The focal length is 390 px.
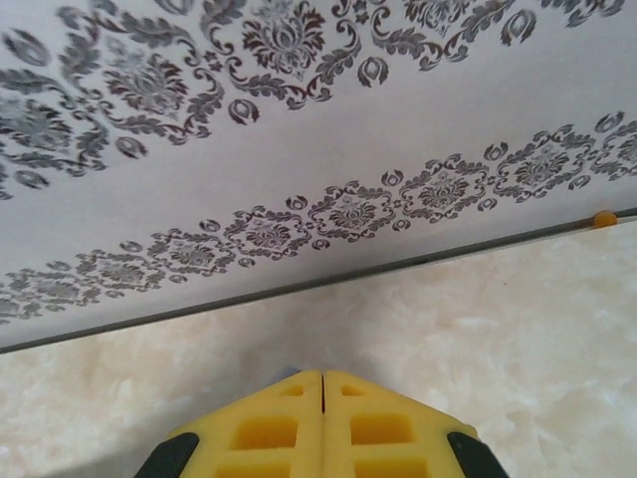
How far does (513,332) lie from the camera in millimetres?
267

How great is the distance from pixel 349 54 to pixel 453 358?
208 mm

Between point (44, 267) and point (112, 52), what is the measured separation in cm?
19.5

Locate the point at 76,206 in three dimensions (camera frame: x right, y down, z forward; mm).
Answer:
(-138, -21, 220)

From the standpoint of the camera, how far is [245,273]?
0.314 meters

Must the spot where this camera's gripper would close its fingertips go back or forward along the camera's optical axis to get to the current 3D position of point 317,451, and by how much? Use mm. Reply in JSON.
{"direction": "back", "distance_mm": 34}

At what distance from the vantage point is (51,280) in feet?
0.951

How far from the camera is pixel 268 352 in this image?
30.7 cm

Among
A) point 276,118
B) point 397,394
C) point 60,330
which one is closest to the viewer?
point 397,394

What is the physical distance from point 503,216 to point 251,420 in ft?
0.860

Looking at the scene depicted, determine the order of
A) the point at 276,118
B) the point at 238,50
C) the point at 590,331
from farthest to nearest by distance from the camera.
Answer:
the point at 590,331, the point at 276,118, the point at 238,50

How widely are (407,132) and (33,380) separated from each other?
1.280ft

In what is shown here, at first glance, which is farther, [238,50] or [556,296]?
[556,296]

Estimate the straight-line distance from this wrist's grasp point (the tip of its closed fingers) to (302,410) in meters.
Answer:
0.023

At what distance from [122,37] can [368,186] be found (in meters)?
0.145

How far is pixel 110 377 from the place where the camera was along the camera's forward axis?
1.100ft

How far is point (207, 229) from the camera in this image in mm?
257

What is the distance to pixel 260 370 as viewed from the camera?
302 millimetres

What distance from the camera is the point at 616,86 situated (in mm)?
188

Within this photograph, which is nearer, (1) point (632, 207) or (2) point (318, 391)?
(2) point (318, 391)

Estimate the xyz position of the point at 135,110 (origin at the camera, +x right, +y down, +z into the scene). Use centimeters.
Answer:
(-7.9, -5.8, 16.9)

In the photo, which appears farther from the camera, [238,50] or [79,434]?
[79,434]

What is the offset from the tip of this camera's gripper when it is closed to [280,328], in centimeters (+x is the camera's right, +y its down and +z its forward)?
(-3.1, 3.3, 22.0)

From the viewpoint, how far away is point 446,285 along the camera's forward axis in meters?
0.293

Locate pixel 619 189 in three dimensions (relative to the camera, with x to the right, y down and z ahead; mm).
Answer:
(208, -37, 268)

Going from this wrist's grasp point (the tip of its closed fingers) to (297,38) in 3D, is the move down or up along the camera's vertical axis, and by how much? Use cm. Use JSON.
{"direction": "up", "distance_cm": 11.4}

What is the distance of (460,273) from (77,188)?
257mm
